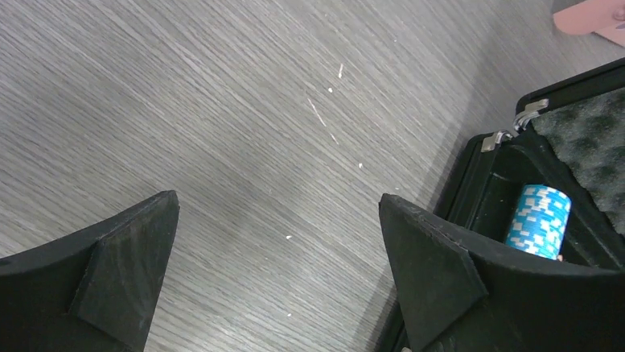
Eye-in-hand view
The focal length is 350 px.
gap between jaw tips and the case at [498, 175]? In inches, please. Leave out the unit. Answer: 9.0
